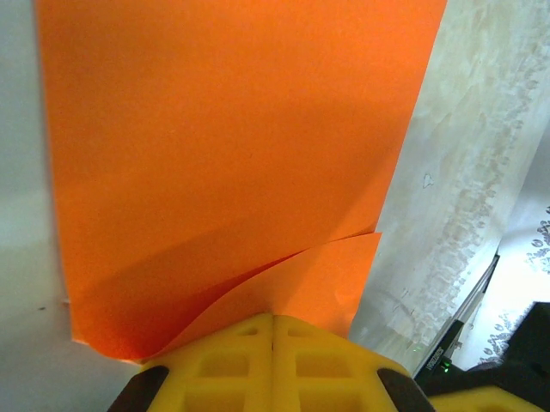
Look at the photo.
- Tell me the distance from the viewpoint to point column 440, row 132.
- Around 14.7 centimeters.
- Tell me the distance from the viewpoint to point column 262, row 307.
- Around 8.8 centimeters.
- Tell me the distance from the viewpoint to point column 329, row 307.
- Around 11.6 centimeters.
